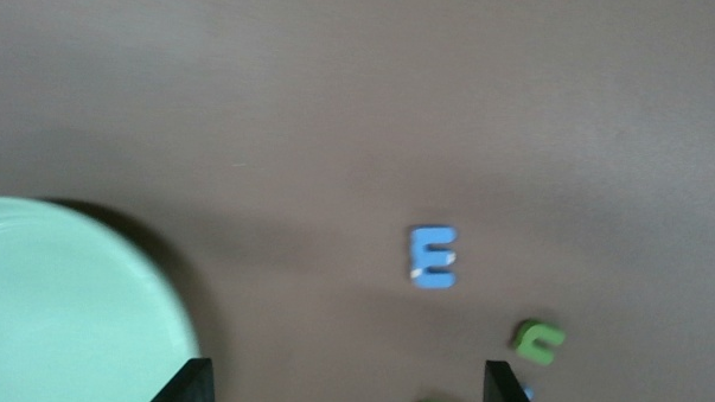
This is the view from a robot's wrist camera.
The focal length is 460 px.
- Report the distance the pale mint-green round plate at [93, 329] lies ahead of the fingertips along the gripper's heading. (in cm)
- ~11.3 centimetres
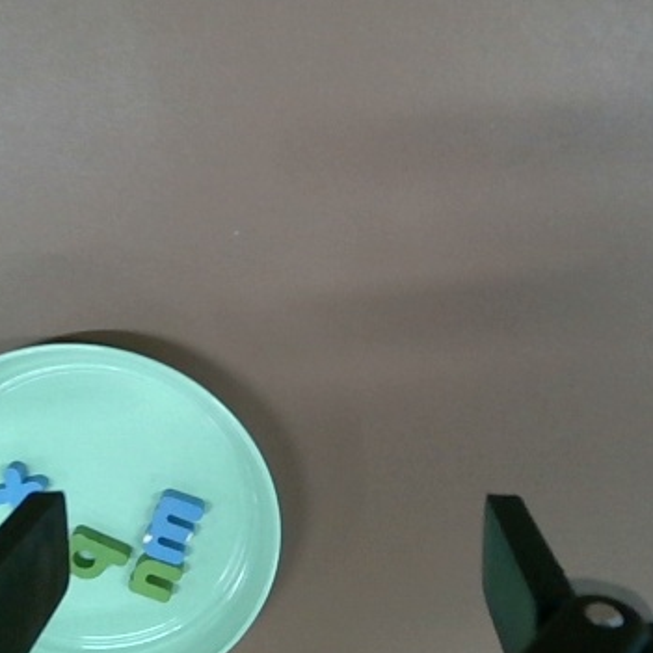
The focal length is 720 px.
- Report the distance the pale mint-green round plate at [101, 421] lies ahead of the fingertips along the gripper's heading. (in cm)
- ~20.3 centimetres
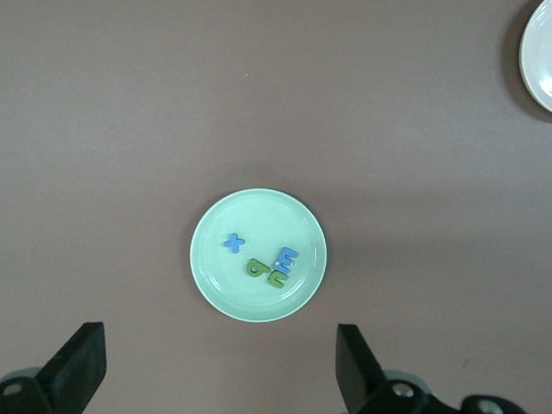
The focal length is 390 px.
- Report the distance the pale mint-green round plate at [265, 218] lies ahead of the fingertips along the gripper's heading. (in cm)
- ~42.7 centimetres
